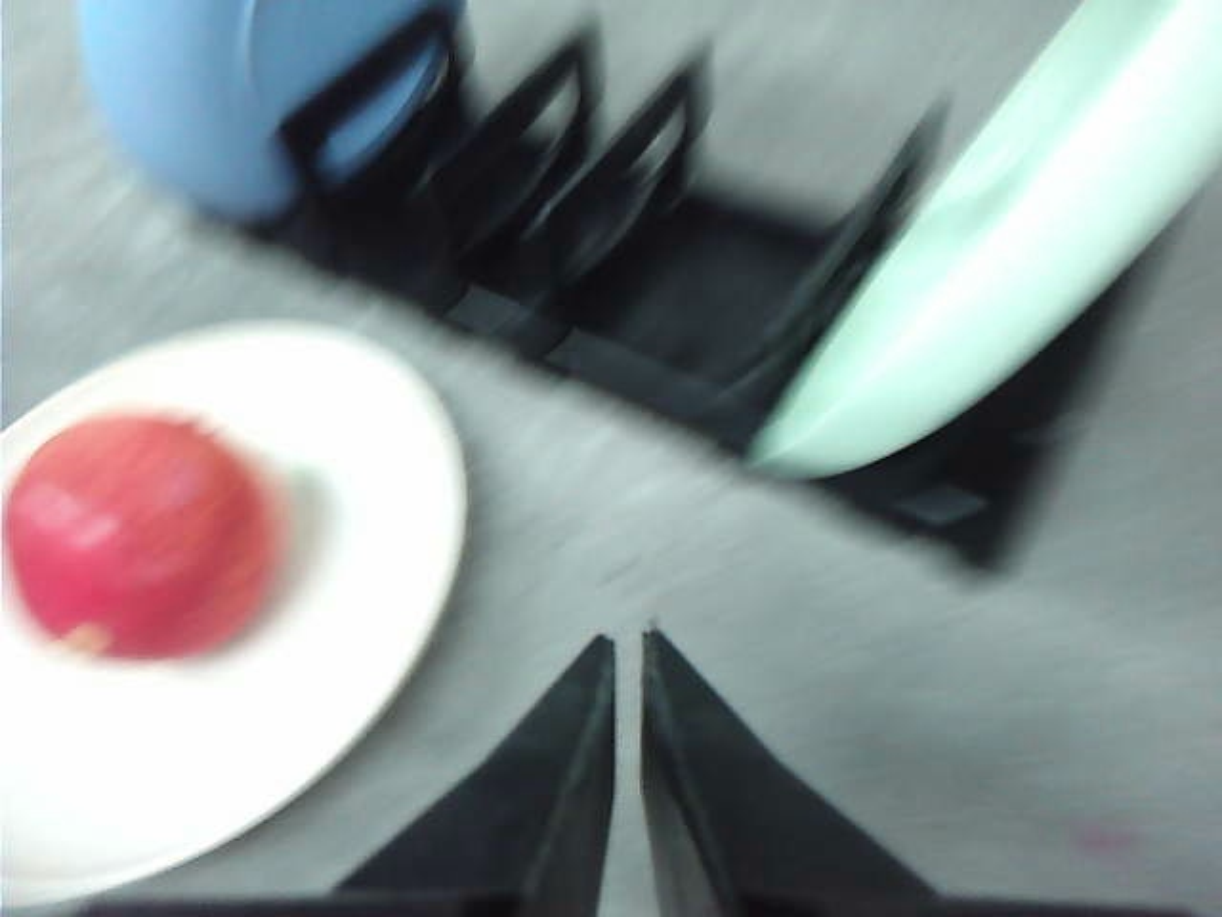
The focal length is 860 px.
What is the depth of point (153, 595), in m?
0.242
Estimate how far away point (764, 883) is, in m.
0.068
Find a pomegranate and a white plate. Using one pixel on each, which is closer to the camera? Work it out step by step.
Pomegranate: at (142, 530), depth ≈ 23.9 cm
White plate: at (138, 763), depth ≈ 26.9 cm
Depths: 23.9 < 26.9
Closer: pomegranate
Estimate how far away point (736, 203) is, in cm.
37.1
